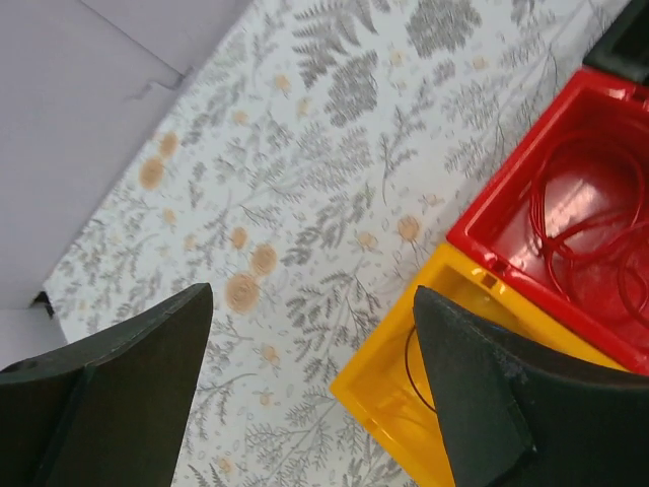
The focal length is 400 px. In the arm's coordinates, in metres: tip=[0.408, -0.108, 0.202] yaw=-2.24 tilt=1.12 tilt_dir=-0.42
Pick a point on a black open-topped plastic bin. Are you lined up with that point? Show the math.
Black open-topped plastic bin: pixel (621, 55)
Where the gripper would land, going straight down: (393, 305)
Error right in the image ≈ 0.129 m
Error up in the image ≈ 0.129 m
Image right, in the arm's axes = (cos(yaw), sin(yaw)) = (cos(-2.24), sin(-2.24)) = (-0.620, -0.784)
Image up, in the arm's axes = (-sin(yaw), cos(yaw)) = (0.784, -0.620)
Move = error right × image right + error up × image up = 0.129 × (-0.620, -0.784) + 0.129 × (0.784, -0.620) = (0.021, -0.181) m
Target = tip + move = (0.408, -0.108) + (0.021, -0.181) = (0.429, -0.289) m
Length of the move = √(0.021² + (-0.181)²) = 0.182 m
Lined up (within 0.02 m)? 0.182 ≥ 0.02, so no
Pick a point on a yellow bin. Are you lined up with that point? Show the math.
Yellow bin: pixel (372, 386)
Where the gripper would land, going straight down: (393, 305)
Error right in the image ≈ -0.024 m
Error up in the image ≈ -0.053 m
Image right, in the arm's axes = (cos(yaw), sin(yaw)) = (cos(-2.24), sin(-2.24)) = (-0.620, -0.784)
Image up, in the arm's axes = (-sin(yaw), cos(yaw)) = (0.784, -0.620)
Move = error right × image right + error up × image up = -0.024 × (-0.620, -0.784) + (-0.053) × (0.784, -0.620) = (-0.027, 0.052) m
Target = tip + move = (0.408, -0.108) + (-0.027, 0.052) = (0.381, -0.056) m
Length of the move = √((-0.027)² + 0.052²) = 0.059 m
Lined up (within 0.02 m)? 0.059 ≥ 0.02, so no
